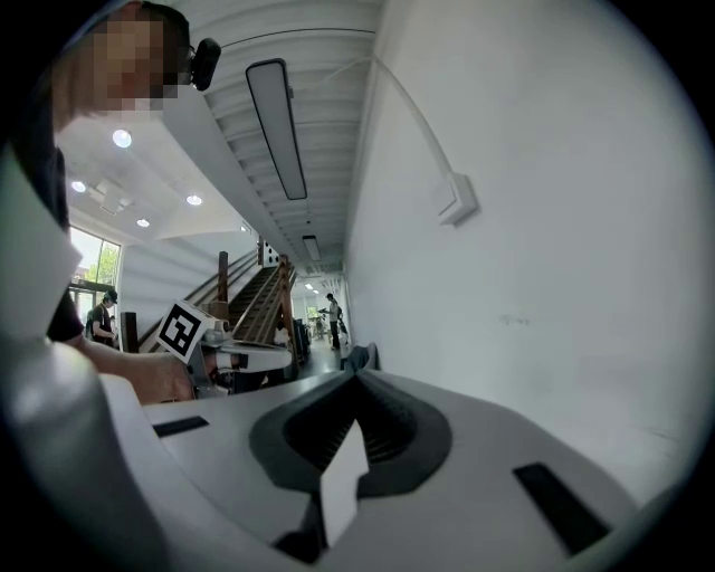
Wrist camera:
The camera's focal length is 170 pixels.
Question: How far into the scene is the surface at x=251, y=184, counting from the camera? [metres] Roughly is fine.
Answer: 1.55 metres

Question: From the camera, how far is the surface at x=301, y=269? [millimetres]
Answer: 4859 millimetres

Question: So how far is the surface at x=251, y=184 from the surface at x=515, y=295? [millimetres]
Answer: 2294 millimetres

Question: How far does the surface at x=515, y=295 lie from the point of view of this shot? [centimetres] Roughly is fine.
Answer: 23 centimetres

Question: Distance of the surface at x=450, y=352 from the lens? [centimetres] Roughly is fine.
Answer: 42 centimetres

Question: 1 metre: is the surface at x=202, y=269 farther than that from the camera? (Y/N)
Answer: Y

